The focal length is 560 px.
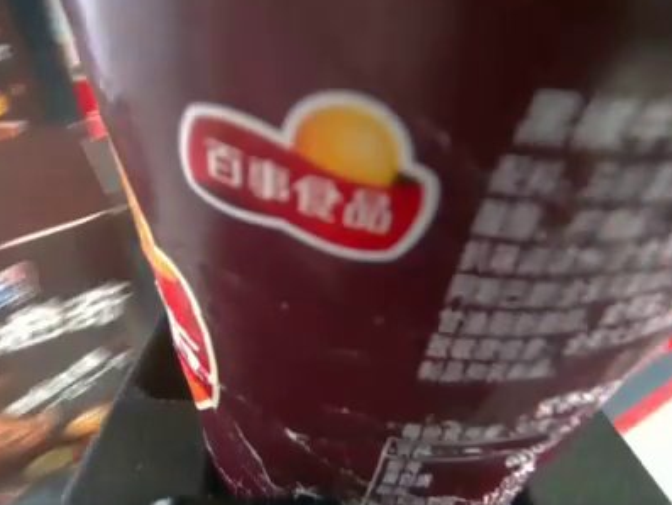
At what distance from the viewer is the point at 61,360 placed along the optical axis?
16.7 cm

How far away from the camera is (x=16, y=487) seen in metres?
0.199

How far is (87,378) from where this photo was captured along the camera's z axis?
0.592 ft

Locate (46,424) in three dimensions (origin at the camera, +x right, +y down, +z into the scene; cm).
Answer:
(-10.1, 6.0, 18.4)

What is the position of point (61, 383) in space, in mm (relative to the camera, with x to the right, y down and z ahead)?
(-91, 43, 174)

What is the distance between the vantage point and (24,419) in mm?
175

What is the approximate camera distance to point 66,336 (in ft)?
0.531

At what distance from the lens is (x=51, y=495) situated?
0.216 m

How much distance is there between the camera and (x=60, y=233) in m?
0.139

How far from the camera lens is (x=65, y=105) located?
353mm

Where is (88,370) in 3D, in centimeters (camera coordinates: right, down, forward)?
(-8.3, 4.0, 17.8)

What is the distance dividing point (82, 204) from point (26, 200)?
1.5 centimetres

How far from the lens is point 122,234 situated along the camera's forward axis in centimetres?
15.1
